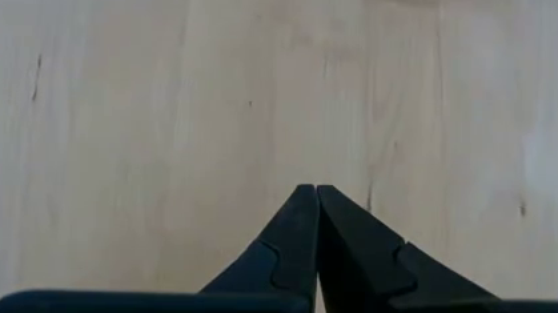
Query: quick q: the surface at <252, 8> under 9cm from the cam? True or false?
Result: False
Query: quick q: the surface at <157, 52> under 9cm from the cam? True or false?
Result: False
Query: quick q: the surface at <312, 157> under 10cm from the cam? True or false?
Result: False
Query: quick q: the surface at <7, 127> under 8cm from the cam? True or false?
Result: False
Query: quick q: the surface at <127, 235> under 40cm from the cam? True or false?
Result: True
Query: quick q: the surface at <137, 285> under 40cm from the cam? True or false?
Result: True
